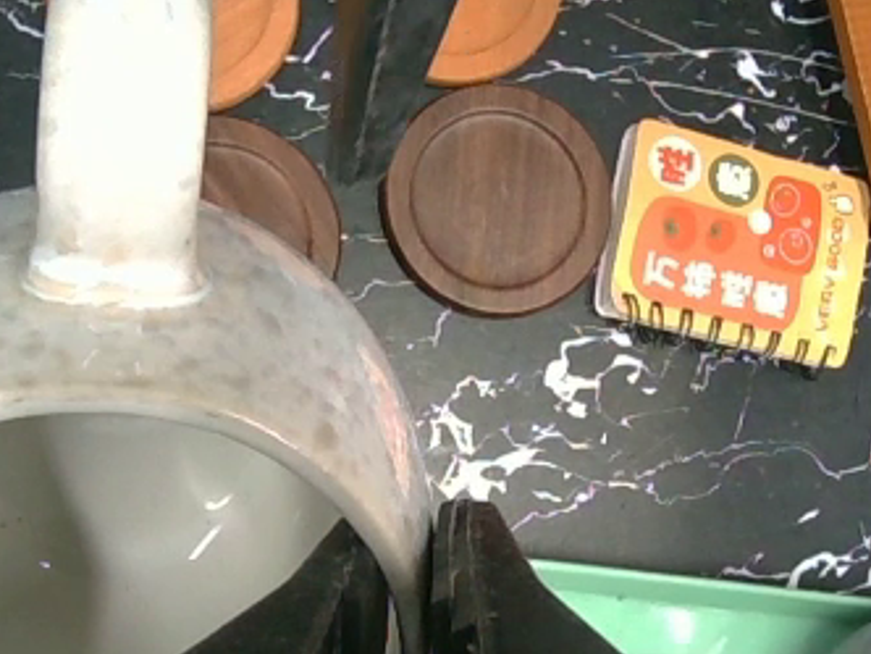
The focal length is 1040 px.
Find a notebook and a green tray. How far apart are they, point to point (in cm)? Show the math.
Notebook: at (735, 240), depth ~ 40.7 cm
Green tray: at (654, 615), depth ~ 40.3 cm
Gap across the image ~ 15.1 cm
Depth gap = 40.7 - 40.3 = 0.4 cm
Distance = sqrt(gap across the image**2 + depth gap**2) = sqrt(15.1**2 + 0.4**2) = 15.1 cm
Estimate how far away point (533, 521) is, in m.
0.40
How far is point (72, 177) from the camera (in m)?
0.10
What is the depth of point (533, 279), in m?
0.40
